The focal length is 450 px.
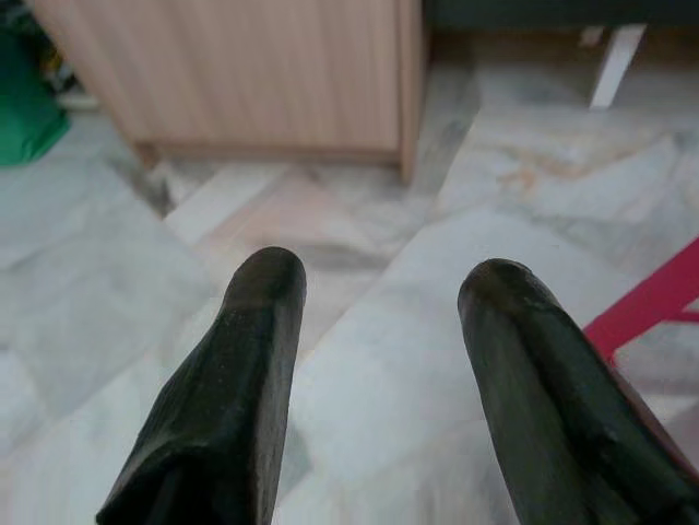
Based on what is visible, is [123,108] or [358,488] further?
[123,108]

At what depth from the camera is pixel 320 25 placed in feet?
2.061

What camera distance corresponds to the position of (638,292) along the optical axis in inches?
17.78

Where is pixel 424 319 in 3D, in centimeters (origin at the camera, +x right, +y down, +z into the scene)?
(10.9, 8.9, 70.9)

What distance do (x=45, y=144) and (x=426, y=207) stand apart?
2.986 ft

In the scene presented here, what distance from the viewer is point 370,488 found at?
1.902ft

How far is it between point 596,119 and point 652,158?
0.138 meters

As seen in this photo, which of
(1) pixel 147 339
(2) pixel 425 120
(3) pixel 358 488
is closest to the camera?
(3) pixel 358 488

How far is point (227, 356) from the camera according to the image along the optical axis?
6.3cm

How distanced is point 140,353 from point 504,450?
2.500 ft

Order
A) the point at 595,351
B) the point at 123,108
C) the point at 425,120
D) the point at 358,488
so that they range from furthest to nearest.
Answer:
1. the point at 425,120
2. the point at 123,108
3. the point at 358,488
4. the point at 595,351

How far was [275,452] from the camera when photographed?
0.074 metres

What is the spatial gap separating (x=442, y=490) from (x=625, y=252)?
1.661 feet

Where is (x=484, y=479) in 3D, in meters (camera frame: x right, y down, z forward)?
(0.166, 0.278, 0.572)

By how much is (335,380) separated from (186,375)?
0.624 metres

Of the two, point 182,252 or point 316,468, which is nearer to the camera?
point 316,468

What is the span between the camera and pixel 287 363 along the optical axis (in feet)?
0.278

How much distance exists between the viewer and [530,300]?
0.078 m

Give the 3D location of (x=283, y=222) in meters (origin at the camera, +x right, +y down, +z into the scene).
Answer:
(-0.138, -0.080, 0.845)

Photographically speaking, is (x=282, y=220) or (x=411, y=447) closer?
(x=411, y=447)

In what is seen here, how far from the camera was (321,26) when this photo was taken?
2.065ft

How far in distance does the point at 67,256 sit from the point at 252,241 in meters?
0.372

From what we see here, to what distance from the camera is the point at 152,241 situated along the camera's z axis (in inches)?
33.54
